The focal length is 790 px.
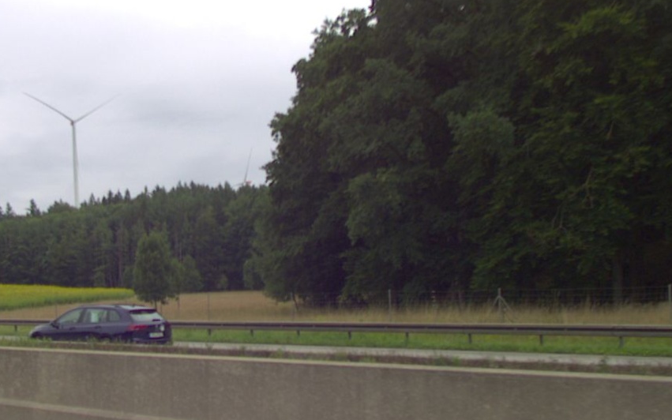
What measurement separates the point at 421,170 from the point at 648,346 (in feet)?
92.0

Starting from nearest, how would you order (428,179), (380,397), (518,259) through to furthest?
(380,397)
(518,259)
(428,179)

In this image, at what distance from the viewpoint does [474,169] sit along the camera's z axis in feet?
158

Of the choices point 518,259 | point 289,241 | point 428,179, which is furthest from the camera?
point 289,241

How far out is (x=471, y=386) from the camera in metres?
6.13

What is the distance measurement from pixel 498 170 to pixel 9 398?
39.5 m

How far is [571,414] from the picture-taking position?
18.9ft

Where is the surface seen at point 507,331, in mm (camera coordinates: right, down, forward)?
(4789, 3476, 24073)

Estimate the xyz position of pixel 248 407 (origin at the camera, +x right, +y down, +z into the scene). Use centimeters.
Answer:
(-77, 173, 701)

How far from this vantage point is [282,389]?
6927 mm

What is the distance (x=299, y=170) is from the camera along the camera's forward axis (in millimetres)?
68924

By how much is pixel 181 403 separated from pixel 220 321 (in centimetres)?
1021

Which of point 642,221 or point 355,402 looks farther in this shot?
point 642,221

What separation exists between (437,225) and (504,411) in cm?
4459

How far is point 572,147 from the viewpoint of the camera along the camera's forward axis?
42993 millimetres

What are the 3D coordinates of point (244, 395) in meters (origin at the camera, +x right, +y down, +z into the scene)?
(-0.82, 1.62, 7.05)

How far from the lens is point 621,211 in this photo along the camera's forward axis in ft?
145

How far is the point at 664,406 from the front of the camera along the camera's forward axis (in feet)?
18.1

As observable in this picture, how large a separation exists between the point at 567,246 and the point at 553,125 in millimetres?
5935

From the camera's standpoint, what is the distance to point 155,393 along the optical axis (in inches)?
298

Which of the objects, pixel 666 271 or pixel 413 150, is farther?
pixel 666 271

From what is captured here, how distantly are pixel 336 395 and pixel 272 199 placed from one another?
63238 millimetres
